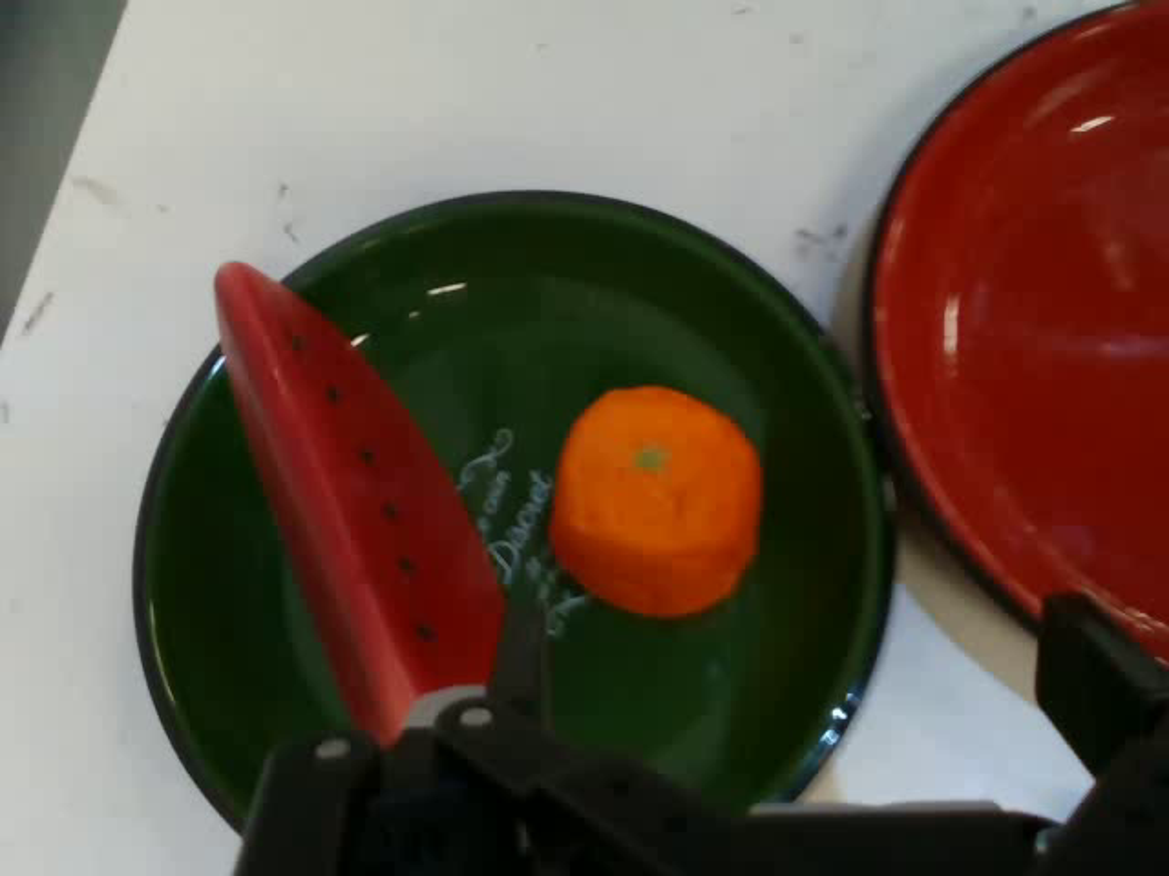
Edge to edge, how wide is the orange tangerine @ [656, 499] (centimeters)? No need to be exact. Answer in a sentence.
The estimated width of the orange tangerine @ [656, 499] is 6 centimeters.
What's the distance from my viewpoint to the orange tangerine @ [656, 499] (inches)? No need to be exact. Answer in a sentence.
Looking through the camera, the orange tangerine @ [656, 499] is about 12 inches away.
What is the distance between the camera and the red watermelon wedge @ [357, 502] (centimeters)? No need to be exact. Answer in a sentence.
Along the camera's viewing axis, the red watermelon wedge @ [357, 502] is 27 centimeters out.
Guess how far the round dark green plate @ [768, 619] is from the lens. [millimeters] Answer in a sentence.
The camera sees the round dark green plate @ [768, 619] at a depth of 323 millimeters.
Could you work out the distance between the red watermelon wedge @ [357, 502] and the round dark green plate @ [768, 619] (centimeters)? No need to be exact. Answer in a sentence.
The vector from the red watermelon wedge @ [357, 502] to the round dark green plate @ [768, 619] has a length of 13 centimeters.
